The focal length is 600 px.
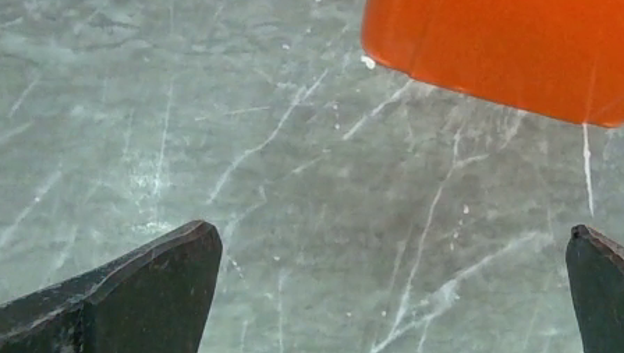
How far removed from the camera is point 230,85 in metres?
0.446

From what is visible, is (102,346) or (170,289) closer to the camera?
(102,346)

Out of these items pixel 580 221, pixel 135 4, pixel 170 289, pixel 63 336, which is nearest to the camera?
pixel 63 336

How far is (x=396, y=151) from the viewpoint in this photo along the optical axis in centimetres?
43.7

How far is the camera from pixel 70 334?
9.3 centimetres

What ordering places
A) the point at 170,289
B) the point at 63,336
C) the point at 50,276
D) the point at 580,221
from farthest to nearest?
the point at 580,221 → the point at 50,276 → the point at 170,289 → the point at 63,336

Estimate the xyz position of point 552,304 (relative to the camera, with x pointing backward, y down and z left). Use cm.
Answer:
(-40.4, 9.1, -16.9)

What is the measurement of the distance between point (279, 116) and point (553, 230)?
0.713 ft

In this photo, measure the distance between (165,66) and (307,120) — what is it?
0.350ft

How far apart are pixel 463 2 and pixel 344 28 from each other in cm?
12.9

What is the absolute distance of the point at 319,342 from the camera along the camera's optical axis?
1.266ft

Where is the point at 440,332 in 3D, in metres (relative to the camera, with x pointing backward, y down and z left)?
(-0.393, 0.104, -0.086)

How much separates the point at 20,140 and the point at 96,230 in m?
0.080

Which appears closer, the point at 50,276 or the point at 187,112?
the point at 50,276

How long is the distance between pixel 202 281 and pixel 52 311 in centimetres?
5.2

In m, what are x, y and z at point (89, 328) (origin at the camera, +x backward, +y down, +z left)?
(-0.098, 0.023, 0.033)

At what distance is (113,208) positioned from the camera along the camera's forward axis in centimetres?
40.9

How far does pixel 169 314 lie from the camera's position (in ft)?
0.412

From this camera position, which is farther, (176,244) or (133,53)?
(133,53)

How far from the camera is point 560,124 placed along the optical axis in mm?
456

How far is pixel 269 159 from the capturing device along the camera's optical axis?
1.404 feet

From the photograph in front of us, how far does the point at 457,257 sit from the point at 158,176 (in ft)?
0.684

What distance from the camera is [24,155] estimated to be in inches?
16.42
